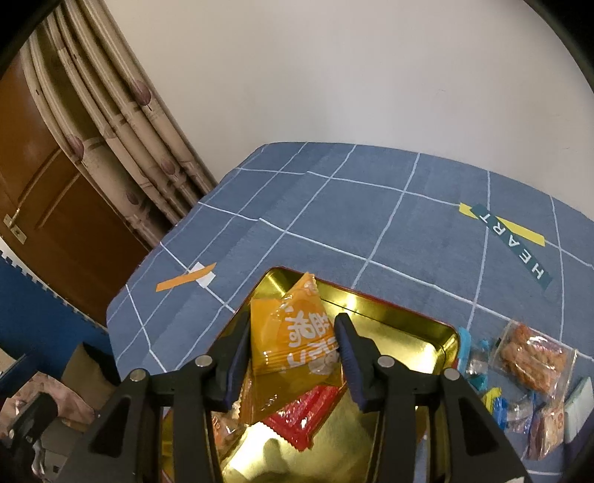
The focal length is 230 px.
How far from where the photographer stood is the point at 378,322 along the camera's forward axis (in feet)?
0.621

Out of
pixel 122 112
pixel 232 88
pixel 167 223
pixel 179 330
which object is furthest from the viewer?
pixel 167 223

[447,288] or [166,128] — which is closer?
[447,288]

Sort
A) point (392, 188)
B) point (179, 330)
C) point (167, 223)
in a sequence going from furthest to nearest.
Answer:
point (167, 223), point (392, 188), point (179, 330)

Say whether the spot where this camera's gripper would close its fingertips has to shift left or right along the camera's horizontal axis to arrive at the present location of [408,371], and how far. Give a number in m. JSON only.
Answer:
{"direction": "right", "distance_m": 0.041}

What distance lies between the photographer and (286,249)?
0.960 feet

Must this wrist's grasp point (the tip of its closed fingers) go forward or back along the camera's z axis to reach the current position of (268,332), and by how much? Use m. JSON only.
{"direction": "back", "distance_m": 0.034}

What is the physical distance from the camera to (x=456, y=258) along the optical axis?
196 millimetres

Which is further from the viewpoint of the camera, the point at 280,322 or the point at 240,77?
the point at 240,77

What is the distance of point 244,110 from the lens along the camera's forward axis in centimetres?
50.1

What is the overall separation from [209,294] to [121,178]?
0.813m

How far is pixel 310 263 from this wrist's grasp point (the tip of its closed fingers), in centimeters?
14.0

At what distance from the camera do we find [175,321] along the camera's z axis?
0.274m

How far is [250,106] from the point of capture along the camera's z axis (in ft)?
1.559

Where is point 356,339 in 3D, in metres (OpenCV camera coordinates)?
(0.027, 0.036, 0.091)

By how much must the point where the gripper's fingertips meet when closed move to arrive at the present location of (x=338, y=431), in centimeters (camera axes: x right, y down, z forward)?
(3.7, 10.8, 1.6)

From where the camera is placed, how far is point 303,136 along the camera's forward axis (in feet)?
1.523

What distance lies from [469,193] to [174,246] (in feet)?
1.670

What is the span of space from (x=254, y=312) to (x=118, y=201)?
0.955 metres

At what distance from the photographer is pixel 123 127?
0.608 metres

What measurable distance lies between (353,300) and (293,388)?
104mm

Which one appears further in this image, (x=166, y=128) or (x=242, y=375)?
(x=166, y=128)

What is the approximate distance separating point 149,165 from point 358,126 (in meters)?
0.826

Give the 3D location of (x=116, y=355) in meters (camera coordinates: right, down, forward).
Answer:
(-0.311, 0.174, 0.286)

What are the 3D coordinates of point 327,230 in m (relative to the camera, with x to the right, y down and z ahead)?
(0.044, -0.033, 0.287)

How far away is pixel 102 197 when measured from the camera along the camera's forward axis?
665 mm

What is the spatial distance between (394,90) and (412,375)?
37.2 centimetres
